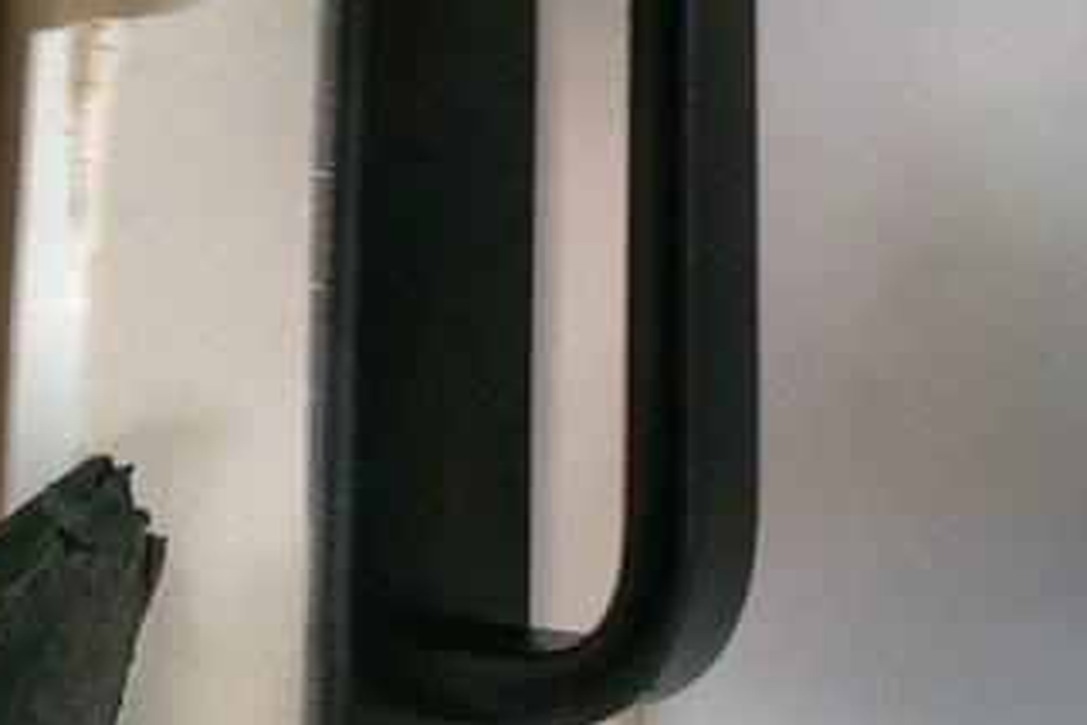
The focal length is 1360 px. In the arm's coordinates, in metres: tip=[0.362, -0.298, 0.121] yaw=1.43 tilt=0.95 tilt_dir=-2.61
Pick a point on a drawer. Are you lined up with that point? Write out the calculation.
Drawer: pixel (695, 110)
Where the gripper would land if lowered vertically: (688, 508)
Gap right in the picture ≈ 0.004 m
Gap up in the picture ≈ 0.029 m
Picture right, in the arm's axes = (cos(yaw), sin(yaw)) = (cos(1.43), sin(1.43)) = (0.140, 0.990)
Picture up, in the arm's axes = (-sin(yaw), cos(yaw)) = (-0.990, 0.140)
Move = gap right × picture right + gap up × picture up = 0.004 × (0.140, 0.990) + 0.029 × (-0.990, 0.140) = (-0.028, 0.008) m
Target = tip + move = (0.362, -0.298) + (-0.028, 0.008) = (0.334, -0.290) m
Length of the move = √((-0.028)² + 0.008²) = 0.029 m
Lined up (within 0.02 m)? 0.029 ≥ 0.02, so no
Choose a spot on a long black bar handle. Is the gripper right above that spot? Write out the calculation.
Long black bar handle: pixel (692, 42)
Where the gripper would land if lowered vertically: (688, 508)
Gap right in the picture ≈ 0.003 m
Gap up in the picture ≈ 0.034 m
Picture right, in the arm's axes = (cos(yaw), sin(yaw)) = (cos(1.43), sin(1.43)) = (0.140, 0.990)
Picture up, in the arm's axes = (-sin(yaw), cos(yaw)) = (-0.990, 0.140)
Move = gap right × picture right + gap up × picture up = 0.003 × (0.140, 0.990) + 0.034 × (-0.990, 0.140) = (-0.033, 0.008) m
Target = tip + move = (0.362, -0.298) + (-0.033, 0.008) = (0.329, -0.290) m
Length of the move = √((-0.033)² + 0.008²) = 0.034 m
Lined up (within 0.02 m)? 0.034 ≥ 0.02, so no
